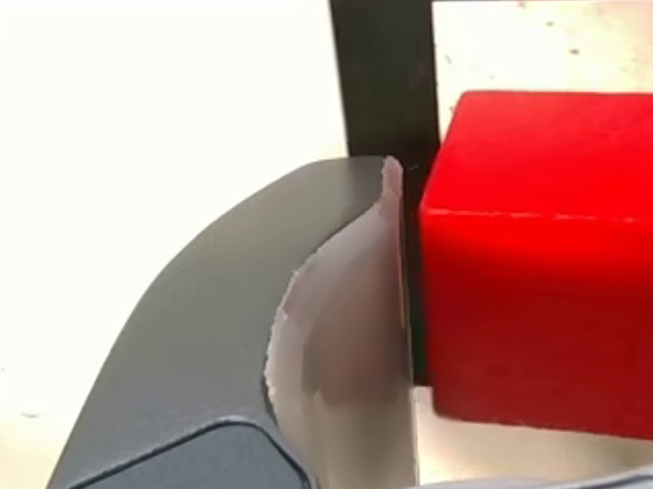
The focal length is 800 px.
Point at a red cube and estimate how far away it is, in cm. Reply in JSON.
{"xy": [576, 224], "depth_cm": 10.2}
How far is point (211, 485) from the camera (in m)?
0.069
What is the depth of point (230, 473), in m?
0.070
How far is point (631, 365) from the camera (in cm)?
11.0
